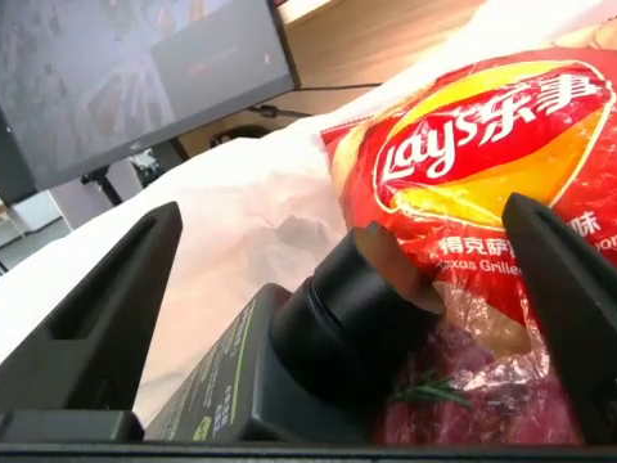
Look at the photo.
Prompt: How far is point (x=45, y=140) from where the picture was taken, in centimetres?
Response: about 61.4 cm

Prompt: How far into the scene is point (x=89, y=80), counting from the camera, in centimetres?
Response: about 54.1 cm

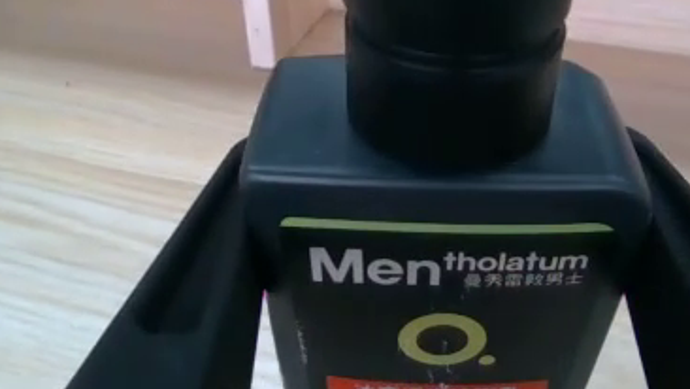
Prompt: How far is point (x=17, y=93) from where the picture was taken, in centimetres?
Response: about 39.5 cm

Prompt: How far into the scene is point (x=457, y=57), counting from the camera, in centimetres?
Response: about 7.7 cm

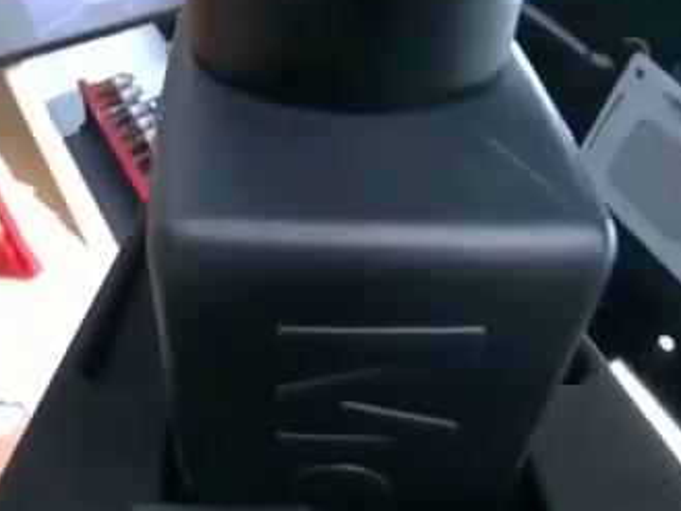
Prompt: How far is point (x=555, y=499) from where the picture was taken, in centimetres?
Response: about 7.3 cm

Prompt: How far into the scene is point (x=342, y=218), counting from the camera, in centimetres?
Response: about 5.4 cm

